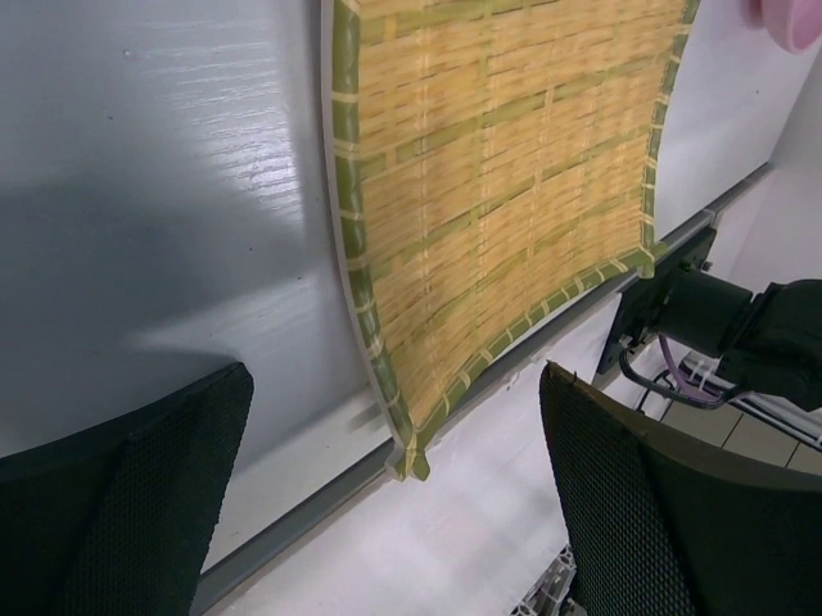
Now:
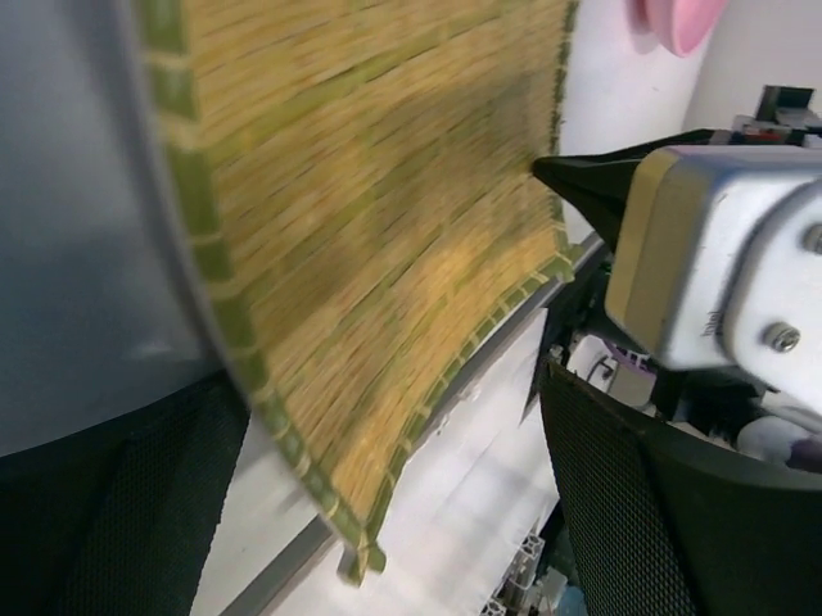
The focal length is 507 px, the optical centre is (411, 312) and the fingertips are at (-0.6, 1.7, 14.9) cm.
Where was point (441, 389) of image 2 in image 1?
[506, 344]
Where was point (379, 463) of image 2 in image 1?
[438, 384]
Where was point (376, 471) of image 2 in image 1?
[435, 390]
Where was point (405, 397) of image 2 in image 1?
[472, 334]
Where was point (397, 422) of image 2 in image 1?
[461, 355]
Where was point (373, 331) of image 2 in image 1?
[455, 255]
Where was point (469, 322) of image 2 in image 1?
[543, 288]
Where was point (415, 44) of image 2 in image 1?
out of view
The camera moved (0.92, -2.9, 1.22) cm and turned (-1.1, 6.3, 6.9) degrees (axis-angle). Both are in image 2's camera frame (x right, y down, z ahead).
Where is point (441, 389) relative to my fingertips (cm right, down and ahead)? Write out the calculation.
Match in image 1: (506, 344)
Lens distortion: small
With the camera's turn undone = (506, 344) rotated by (1.1, -6.3, -6.9) degrees = (452, 326)
Parallax in y = 326 − 389 = -63 px
Pixels from centre = 326 − 312 = 14 px
Depth = (focal length × move down − pixels from centre × move ahead) / parallax = (507 × (-2.9) − 14 × 1.22) / (-63) = (-1470.3 − 17.08) / (-63) = -1487.38 / (-63) = 23.6 cm
Right of the camera = (x − centre x) × depth / focal length = (441 − 411) × 23.6 / 507 = 1.4 cm
Down from the camera = (y − centre y) × depth / focal length = (389 − 312) × 23.6 / 507 = 3.6 cm
Offset = (right, down, depth) − fingertips = (1.4, 3.6, 23.6) − (-0.6, 1.7, 14.9) = (2.0, 1.9, 8.7) cm
Between the fingers? no
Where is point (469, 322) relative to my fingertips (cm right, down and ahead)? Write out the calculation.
Match in image 1: (543, 288)
Lens distortion: small
With the camera's turn undone = (543, 288) rotated by (1.1, -6.3, -6.9) degrees = (481, 267)
Parallax in y = 267 − 322 = -55 px
Pixels from centre = 267 − 312 = -45 px
Depth = (focal length × move down − pixels from centre × move ahead) / parallax = (507 × (-2.9) − (-45) × 1.22) / (-55) = (-1470.3 − (-54.9)) / (-55) = -1415.4 / (-55) = 25.7 cm
Right of the camera = (x − centre x) × depth / focal length = (469 − 411) × 25.7 / 507 = 2.9 cm
Down from the camera = (y − centre y) × depth / focal length = (322 − 312) × 25.7 / 507 = 0.5 cm
Offset = (right, down, depth) − fingertips = (2.9, 0.5, 25.7) − (-0.6, 1.7, 14.9) = (3.5, -1.2, 10.8) cm
Between the fingers? no
